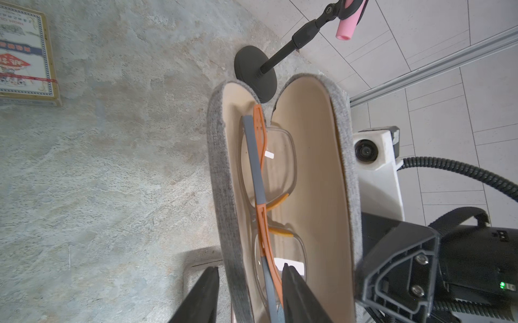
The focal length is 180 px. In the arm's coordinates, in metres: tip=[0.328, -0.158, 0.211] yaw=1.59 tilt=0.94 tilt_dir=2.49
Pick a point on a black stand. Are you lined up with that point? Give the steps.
Black stand: pixel (254, 70)
Spot straight below the gripper: (156, 235)
Error right in the picture: about 0.152 m
Error up in the picture: about 0.304 m
Picture right, in the arm's axes = (cos(yaw), sin(yaw)) = (cos(1.59), sin(1.59)) = (-0.019, 1.000)
Picture up, in the arm's axes = (-sin(yaw), cos(yaw)) = (-1.000, -0.019)
Move = error right * picture right + error up * picture up = 0.152 * (-0.019, 1.000) + 0.304 * (-1.000, -0.019) = (-0.307, 0.146) m
New position = tip + move = (0.328, -0.158) + (-0.307, 0.146) = (0.021, -0.012) m
Distance to move = sqrt((-0.307)^2 + 0.146^2) = 0.340 m
Lined up (within 0.02 m)? 0.340 >= 0.02, so no
